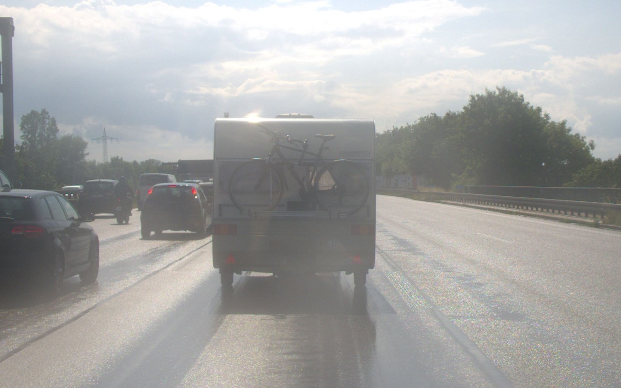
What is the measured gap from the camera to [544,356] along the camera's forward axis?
10443 mm

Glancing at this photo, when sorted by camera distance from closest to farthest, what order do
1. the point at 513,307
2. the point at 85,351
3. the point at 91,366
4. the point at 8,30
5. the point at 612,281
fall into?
the point at 91,366
the point at 85,351
the point at 513,307
the point at 612,281
the point at 8,30

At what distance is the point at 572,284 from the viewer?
58.1ft

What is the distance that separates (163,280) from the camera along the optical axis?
725 inches

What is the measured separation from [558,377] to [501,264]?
12.6 meters

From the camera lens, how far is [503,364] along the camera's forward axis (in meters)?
10.1

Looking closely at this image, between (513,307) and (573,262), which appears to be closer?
(513,307)

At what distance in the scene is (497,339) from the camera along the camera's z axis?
11706 mm

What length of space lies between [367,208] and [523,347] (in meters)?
4.47

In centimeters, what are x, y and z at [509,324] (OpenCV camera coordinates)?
(211, 137, 1279)

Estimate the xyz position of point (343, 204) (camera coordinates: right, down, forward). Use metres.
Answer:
(0.43, 0.14, 15.57)

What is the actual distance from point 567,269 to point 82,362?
12307mm

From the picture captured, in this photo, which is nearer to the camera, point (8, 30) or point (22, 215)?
point (22, 215)

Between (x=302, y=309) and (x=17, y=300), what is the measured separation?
12.0 ft

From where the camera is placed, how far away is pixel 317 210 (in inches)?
618

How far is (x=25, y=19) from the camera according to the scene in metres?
48.5

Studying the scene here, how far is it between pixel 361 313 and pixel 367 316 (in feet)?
0.34

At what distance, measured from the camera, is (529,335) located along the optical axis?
1194 cm

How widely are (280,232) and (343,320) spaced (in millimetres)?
1409

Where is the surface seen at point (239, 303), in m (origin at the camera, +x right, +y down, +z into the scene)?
(-0.92, 1.41, 15.54)

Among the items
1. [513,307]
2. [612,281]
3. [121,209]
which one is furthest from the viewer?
[121,209]

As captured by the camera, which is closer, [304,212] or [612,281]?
[304,212]

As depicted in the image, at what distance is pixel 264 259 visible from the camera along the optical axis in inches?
613
